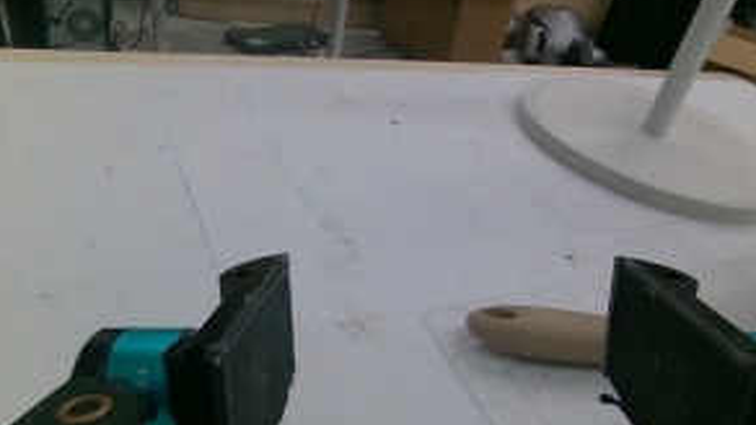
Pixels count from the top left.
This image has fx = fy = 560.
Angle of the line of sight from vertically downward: 58 degrees
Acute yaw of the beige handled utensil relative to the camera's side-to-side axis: 10 degrees
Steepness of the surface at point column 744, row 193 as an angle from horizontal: 1 degree
